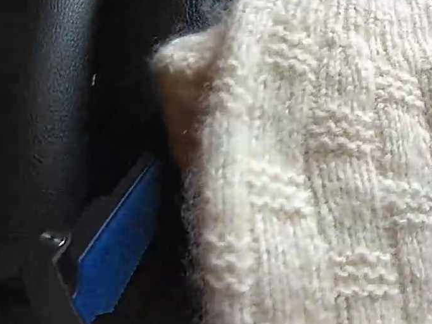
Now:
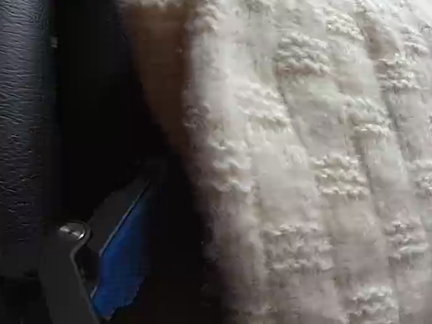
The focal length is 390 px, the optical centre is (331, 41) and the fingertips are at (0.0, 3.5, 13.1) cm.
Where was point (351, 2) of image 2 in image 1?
[416, 56]
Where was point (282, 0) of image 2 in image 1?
[325, 62]
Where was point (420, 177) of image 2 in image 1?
out of view
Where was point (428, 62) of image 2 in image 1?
out of view
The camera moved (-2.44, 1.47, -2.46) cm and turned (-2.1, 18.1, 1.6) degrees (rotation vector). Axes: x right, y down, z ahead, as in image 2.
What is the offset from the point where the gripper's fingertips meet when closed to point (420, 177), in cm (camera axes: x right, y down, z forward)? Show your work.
Match in image 1: out of view, so can't triangulate
Estimated depth ≈ 12.9 cm
Right of the camera ≈ 3.1 cm
Down from the camera ≈ 4.8 cm
Offset = (right, down, depth) − fingertips = (3.1, 4.8, 12.9) − (0.0, 3.5, 13.1) = (3.1, 1.3, -0.2) cm
Between the fingers? maybe
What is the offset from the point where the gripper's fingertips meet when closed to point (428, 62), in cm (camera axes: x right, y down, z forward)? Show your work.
Match in image 1: out of view, so can't triangulate
Estimated depth ≈ 16.3 cm
Right of the camera = (x − centre x) × depth ÷ focal length = (428 − 331) × 16.3 ÷ 390 = 4.1 cm
Down from the camera = (y − centre y) × depth ÷ focal length = (62 − 41) × 16.3 ÷ 390 = 0.9 cm
Offset = (right, down, depth) − fingertips = (4.1, 0.9, 16.3) − (0.0, 3.5, 13.1) = (4.1, -2.6, 3.2) cm
Between the fingers? no
